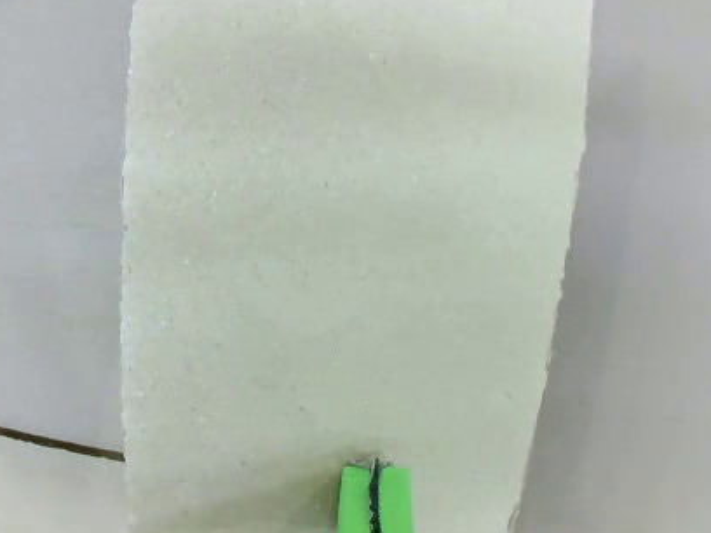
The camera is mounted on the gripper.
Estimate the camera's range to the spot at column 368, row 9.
12.0 centimeters

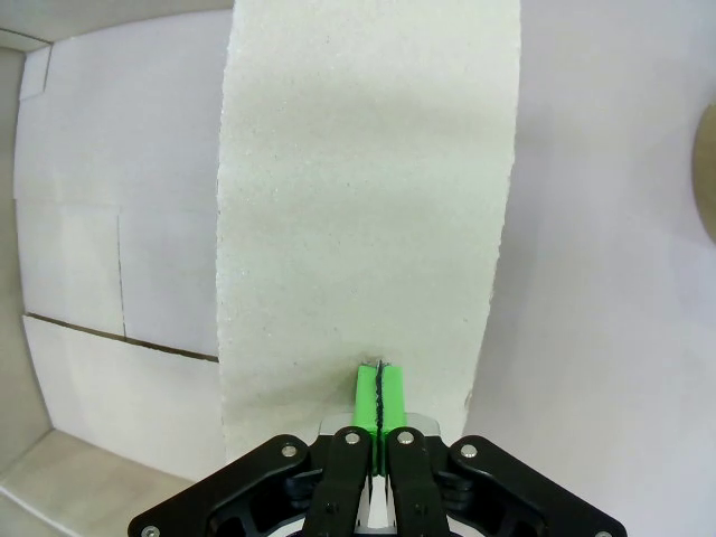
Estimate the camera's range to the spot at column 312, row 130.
11.9 centimeters

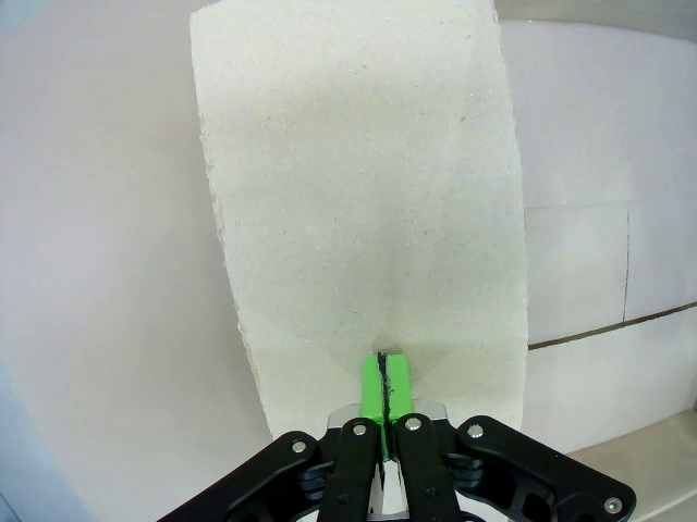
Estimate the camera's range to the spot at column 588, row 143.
21.8 centimeters

